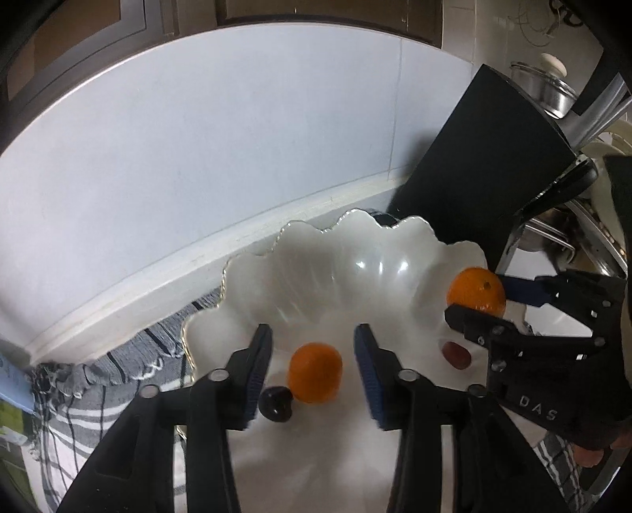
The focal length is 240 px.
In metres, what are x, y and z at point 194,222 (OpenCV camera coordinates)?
(-0.113, -0.044, 0.208)

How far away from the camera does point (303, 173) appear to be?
0.24m

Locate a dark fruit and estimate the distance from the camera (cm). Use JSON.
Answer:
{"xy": [277, 403], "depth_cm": 15.5}

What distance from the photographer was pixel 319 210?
0.883ft

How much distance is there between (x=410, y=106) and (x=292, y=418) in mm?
357

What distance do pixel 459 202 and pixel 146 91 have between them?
0.28m

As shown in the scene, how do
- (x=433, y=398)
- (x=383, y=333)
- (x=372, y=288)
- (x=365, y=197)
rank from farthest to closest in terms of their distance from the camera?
(x=365, y=197)
(x=372, y=288)
(x=383, y=333)
(x=433, y=398)

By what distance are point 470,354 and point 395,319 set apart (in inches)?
3.23

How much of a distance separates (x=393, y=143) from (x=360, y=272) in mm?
178

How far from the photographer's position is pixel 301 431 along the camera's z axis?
15.8 cm

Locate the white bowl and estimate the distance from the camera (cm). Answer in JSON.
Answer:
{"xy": [245, 284], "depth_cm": 19.2}

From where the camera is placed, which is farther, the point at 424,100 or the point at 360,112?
the point at 424,100

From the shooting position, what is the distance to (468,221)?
0.655 ft

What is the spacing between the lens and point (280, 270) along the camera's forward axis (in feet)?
0.69

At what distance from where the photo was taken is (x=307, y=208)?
0.879 ft

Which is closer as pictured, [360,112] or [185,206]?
[185,206]

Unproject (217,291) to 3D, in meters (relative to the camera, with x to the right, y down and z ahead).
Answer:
(-0.103, 0.024, 0.248)

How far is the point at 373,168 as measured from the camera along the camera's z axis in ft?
0.94

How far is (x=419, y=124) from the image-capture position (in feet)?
0.87
